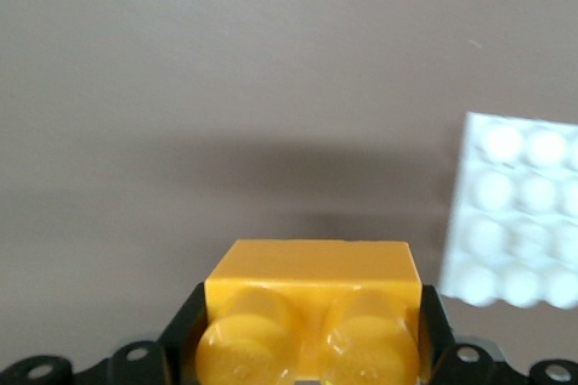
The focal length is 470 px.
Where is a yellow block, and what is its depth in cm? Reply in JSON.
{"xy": [302, 310], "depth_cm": 13.3}
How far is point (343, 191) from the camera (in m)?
0.306
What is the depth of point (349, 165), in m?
0.305
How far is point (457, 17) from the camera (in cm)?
30.1
